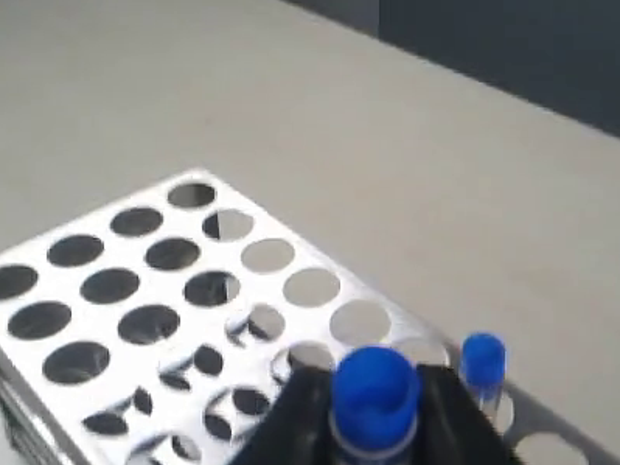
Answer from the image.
The spot at column 104, row 319 lies at roughly 27 centimeters from the camera.
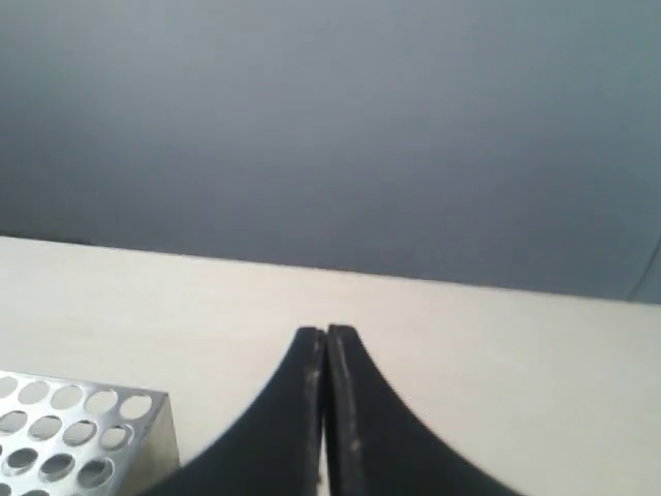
The rack at column 77, row 424 lies at roughly 35 centimeters from the camera.
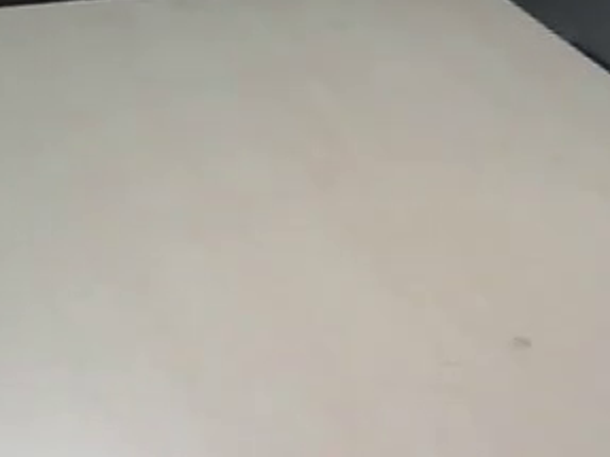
The spot at column 347, row 294 lies at roughly 45 centimeters from the camera.
